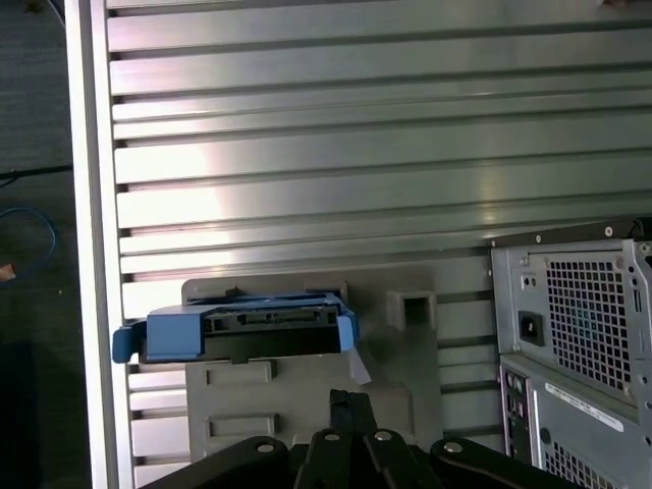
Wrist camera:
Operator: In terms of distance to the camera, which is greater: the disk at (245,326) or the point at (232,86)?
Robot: The point at (232,86)
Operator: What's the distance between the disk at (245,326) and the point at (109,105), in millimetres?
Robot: 275 millimetres
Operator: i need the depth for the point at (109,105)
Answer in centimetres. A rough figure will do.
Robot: 36 centimetres
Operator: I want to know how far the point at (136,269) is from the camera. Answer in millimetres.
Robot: 352 millimetres
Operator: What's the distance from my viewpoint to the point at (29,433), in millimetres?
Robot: 1133 millimetres
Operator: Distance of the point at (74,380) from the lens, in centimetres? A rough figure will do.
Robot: 115 centimetres
